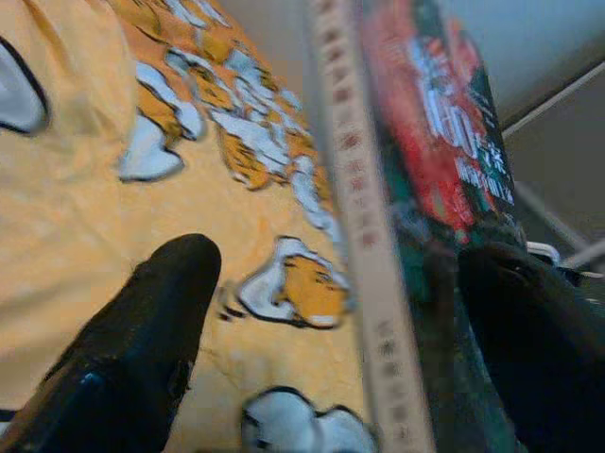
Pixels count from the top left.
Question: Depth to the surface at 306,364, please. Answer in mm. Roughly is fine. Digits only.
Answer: 415

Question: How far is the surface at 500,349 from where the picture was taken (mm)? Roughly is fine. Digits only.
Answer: 78

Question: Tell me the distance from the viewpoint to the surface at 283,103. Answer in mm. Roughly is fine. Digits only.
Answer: 1063

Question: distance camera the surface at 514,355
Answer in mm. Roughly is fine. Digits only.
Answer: 75

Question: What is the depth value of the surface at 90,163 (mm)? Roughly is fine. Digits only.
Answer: 316

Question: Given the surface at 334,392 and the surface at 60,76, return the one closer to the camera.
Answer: surface at 60,76

